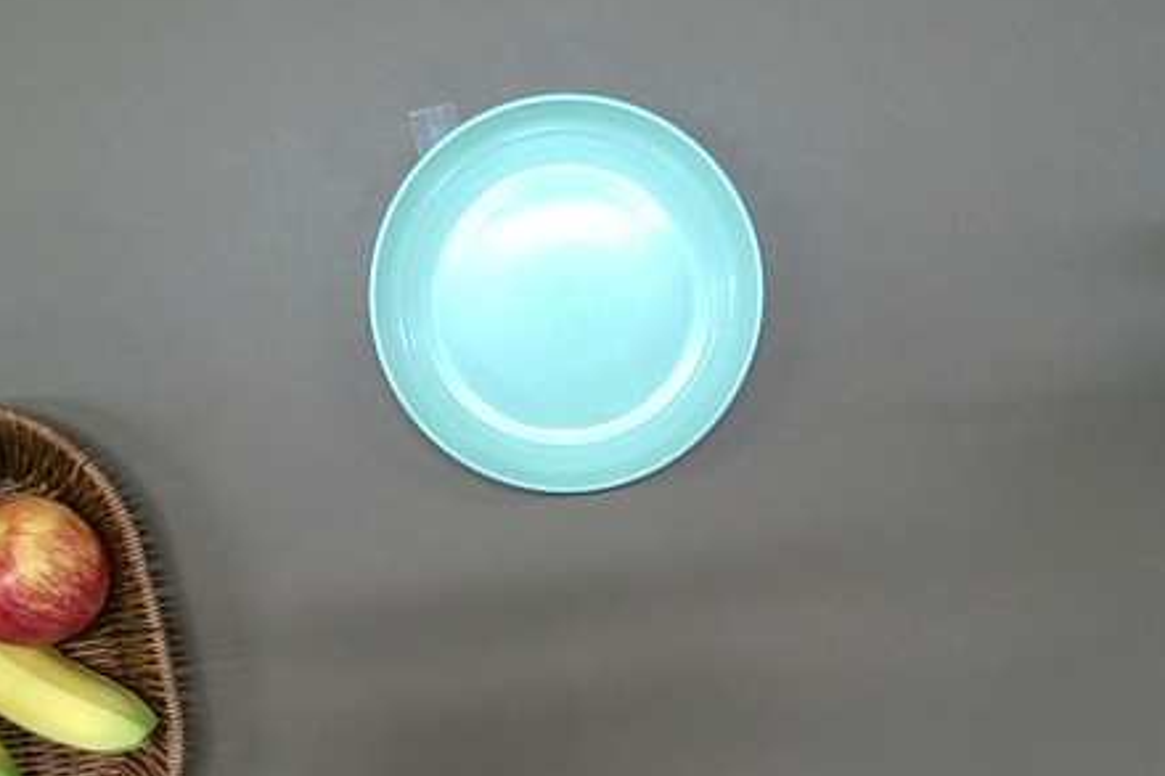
If a camera held a short fixed distance away must tile images to capture a whole object, which of the red apple or the mint-green plate at pixel [565, 290] would need fewer tiles?

the red apple

Which of the mint-green plate at pixel [565, 290] or the red apple would throw a shadow covering less area if both stood equally far from a single light?

the red apple

